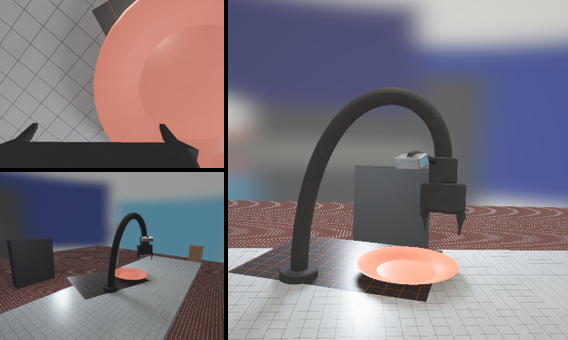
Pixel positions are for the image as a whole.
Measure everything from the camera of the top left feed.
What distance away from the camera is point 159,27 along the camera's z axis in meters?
0.255

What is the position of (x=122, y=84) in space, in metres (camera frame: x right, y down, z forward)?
(0.013, 0.000, 0.279)

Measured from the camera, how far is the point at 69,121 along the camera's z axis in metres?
0.315

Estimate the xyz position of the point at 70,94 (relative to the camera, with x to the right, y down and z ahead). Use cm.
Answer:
(-5.6, 1.4, 30.2)

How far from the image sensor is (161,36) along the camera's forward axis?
26.1cm

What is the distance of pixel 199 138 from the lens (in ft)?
0.985

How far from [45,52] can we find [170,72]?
15.8 cm

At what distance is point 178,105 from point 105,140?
11.4 centimetres

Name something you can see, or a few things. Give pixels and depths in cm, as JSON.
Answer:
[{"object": "plate", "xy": [191, 70], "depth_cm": 27.2}]

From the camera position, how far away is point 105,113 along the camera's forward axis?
28.2 centimetres

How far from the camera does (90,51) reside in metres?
0.281

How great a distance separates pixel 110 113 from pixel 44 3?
0.154m

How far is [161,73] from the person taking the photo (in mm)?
277

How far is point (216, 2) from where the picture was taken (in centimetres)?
23.8

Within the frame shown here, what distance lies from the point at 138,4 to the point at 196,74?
0.362ft
